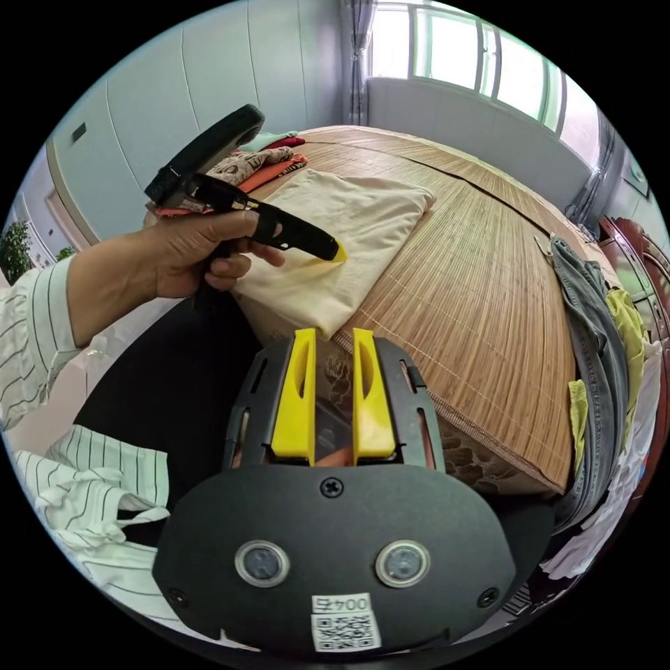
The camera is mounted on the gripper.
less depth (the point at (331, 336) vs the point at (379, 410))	the point at (379, 410)
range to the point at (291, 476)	4.6 cm
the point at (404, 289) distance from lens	22.8 cm
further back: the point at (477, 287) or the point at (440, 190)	the point at (440, 190)
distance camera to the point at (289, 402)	7.4 cm
